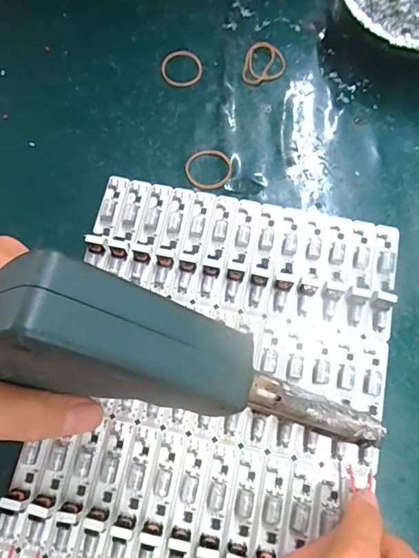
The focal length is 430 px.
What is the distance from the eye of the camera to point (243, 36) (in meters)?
0.329

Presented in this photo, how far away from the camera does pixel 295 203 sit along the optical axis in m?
0.285

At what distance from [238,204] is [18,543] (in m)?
0.232

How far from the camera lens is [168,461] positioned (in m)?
0.239

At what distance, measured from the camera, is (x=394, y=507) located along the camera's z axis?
23.1 centimetres

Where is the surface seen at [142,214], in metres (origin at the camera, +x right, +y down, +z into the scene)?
(-0.044, -0.042, 0.284)

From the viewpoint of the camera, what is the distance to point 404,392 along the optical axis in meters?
0.249

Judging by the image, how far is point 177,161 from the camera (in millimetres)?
299

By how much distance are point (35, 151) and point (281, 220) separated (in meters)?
0.184

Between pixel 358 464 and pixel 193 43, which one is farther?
pixel 193 43

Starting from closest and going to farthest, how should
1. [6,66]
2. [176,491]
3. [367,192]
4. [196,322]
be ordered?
[196,322], [176,491], [367,192], [6,66]

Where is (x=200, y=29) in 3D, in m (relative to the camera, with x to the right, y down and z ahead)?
(-0.007, -0.193, 0.334)

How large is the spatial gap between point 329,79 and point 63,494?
0.323 meters

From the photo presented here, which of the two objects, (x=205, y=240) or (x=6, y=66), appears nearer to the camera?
(x=205, y=240)

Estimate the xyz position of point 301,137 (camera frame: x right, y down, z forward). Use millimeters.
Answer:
(64, -99, 301)

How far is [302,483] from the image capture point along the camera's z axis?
0.234 meters

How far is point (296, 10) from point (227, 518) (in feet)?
1.179

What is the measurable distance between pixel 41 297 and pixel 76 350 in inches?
0.65

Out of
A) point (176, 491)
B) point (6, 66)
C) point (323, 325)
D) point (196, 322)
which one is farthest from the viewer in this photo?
point (6, 66)

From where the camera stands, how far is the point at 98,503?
23.4 centimetres

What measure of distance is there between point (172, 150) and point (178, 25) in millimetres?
115

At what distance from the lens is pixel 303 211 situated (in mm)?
282

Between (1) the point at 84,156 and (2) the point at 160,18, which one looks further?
(2) the point at 160,18
